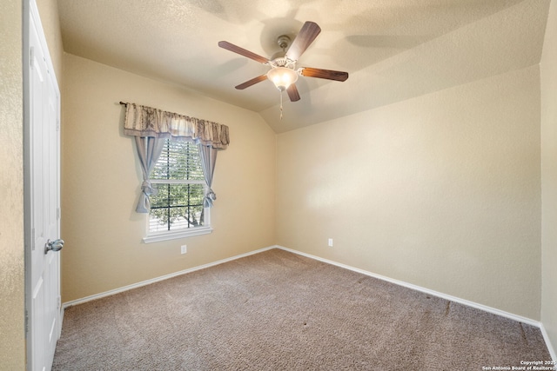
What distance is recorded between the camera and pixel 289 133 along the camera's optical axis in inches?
166

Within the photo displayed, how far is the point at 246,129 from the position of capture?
12.9ft

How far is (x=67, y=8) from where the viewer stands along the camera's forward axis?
177 cm

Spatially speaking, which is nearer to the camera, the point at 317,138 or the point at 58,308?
the point at 58,308

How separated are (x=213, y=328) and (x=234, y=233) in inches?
73.5

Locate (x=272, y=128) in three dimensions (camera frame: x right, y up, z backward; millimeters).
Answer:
(-112, 1135, -4328)

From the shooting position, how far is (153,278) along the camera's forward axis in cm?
289

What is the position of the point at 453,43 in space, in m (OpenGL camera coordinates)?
(1.67, 1.35, -2.08)

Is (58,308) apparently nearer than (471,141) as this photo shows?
Yes

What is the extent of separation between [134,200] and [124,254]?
2.17 feet

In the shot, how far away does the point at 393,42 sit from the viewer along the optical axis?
2.14m

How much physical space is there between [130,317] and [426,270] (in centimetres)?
328

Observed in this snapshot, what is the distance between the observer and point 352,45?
220 centimetres

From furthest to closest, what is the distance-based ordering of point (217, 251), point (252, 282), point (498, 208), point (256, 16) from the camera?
point (217, 251)
point (252, 282)
point (498, 208)
point (256, 16)

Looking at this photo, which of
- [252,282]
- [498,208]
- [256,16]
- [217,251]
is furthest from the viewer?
[217,251]

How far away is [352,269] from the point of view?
3309mm

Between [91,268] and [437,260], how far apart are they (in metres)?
3.96

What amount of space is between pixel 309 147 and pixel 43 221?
338cm

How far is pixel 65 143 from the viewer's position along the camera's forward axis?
230 cm

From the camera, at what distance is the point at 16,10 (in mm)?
765

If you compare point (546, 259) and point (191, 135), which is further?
point (191, 135)

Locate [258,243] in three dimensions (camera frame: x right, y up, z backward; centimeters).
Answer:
(-39, -111, -416)

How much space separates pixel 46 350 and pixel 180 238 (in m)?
1.80
